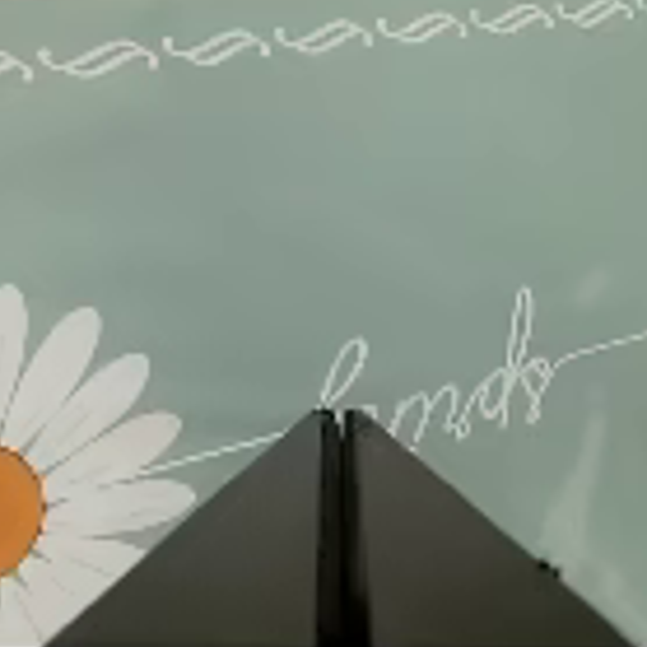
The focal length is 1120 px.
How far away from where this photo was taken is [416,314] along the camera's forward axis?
0.351 m

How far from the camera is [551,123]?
0.370 m

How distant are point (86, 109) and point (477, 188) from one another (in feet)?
0.418

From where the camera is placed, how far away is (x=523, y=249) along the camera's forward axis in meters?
0.367

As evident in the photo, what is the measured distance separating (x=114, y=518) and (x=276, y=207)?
10.0 cm

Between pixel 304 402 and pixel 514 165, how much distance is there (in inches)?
4.16

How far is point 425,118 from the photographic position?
1.146 feet

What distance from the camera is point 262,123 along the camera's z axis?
326 millimetres

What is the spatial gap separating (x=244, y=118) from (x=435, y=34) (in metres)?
0.071

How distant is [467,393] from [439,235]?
5.2 cm

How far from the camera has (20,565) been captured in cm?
30.1

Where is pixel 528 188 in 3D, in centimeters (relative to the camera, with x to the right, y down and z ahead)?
(6.8, -4.5, 36.7)

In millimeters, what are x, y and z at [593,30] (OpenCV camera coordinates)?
(92, -100, 376)

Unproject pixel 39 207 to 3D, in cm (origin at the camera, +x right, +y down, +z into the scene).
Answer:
(-7.6, -3.1, 29.9)

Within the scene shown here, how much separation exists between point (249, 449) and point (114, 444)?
0.040 meters

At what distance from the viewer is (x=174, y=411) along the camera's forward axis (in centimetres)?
31.8

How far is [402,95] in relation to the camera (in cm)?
34.5

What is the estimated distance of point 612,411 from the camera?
15.20 inches
